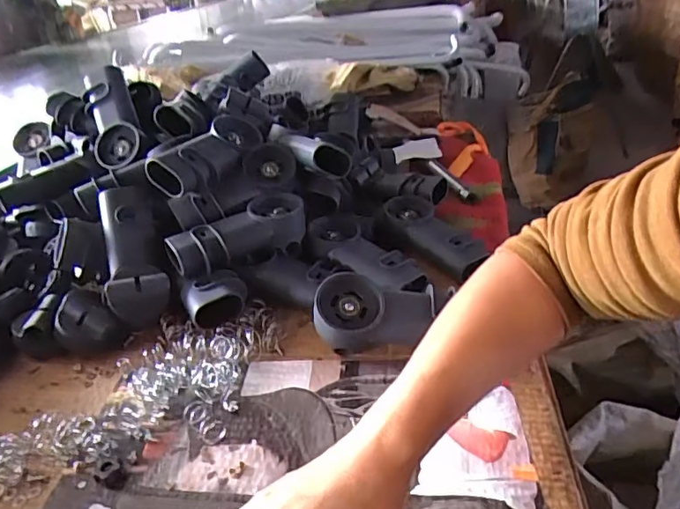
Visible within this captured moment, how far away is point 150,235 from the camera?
61.1cm

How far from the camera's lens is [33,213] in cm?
74.3

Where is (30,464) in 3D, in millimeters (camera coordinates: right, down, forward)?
(-263, 179, 453)

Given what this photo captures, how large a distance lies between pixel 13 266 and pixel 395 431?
23.83 inches

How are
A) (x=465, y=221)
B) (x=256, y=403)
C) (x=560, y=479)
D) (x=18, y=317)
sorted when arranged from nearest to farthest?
(x=560, y=479) < (x=256, y=403) < (x=18, y=317) < (x=465, y=221)

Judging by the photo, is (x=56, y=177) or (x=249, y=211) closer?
(x=249, y=211)

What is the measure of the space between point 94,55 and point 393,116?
81.06 inches

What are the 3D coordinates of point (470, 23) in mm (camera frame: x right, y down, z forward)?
(459, -813, 1853)

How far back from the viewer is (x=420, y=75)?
4.558 feet

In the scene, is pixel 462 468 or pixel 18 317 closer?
pixel 462 468

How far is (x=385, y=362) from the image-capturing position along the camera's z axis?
20.81 inches

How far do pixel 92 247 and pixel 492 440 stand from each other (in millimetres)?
488

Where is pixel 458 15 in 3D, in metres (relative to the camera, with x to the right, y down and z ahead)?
(0.410, -0.829, 1.827)

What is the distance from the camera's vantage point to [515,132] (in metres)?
2.594

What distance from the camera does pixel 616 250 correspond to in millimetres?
297

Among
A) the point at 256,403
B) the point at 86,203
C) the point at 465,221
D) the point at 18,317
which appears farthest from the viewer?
the point at 465,221

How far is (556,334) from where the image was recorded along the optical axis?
1.148 feet

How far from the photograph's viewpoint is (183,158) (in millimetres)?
590

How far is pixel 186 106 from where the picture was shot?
73.4 centimetres

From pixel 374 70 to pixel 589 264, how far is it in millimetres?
1123

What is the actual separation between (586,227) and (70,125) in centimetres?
69.9

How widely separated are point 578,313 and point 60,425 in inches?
17.42

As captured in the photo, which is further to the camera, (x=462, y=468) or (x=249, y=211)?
(x=249, y=211)
